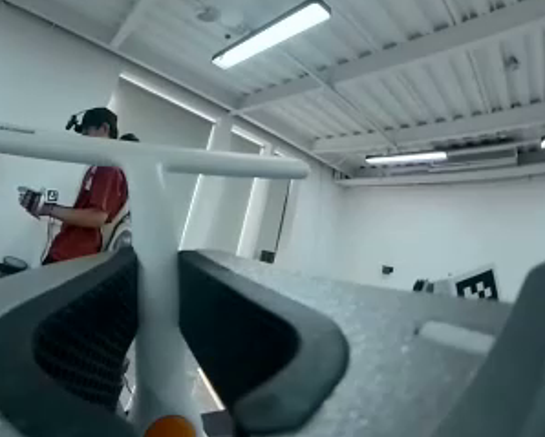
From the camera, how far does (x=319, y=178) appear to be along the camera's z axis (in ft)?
18.390

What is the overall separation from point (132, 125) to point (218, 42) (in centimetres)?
144.5

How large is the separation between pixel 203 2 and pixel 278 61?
1.086 metres

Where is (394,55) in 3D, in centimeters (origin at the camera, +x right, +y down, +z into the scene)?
(118.2, -130.4, 227.3)

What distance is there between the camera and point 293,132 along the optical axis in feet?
15.050

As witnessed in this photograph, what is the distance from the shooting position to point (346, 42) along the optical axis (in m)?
2.270

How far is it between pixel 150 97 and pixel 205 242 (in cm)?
214.6

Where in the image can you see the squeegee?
(158, 202)

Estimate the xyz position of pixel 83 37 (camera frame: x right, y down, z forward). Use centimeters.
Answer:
(-201.2, -194.6, 208.6)

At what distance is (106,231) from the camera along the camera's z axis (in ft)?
3.821

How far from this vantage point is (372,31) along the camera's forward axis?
2091mm

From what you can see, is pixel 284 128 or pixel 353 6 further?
pixel 284 128

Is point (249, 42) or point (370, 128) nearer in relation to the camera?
point (249, 42)

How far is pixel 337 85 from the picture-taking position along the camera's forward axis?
271.2 centimetres

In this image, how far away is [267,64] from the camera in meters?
2.760

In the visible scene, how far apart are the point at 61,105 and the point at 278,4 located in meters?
2.408

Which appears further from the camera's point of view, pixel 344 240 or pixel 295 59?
pixel 344 240

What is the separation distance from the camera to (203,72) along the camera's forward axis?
303.9cm
